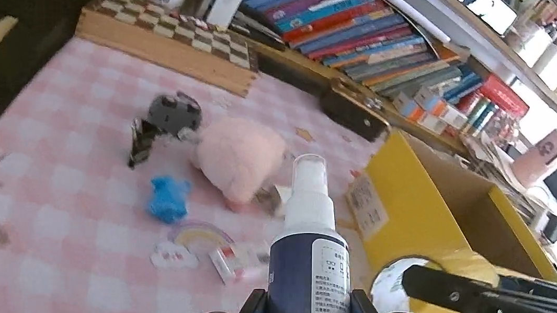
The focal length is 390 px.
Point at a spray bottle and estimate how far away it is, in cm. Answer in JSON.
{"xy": [310, 308], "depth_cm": 12.7}
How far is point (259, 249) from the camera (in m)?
0.368
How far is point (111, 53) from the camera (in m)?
0.475
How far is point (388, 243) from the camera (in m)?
0.430
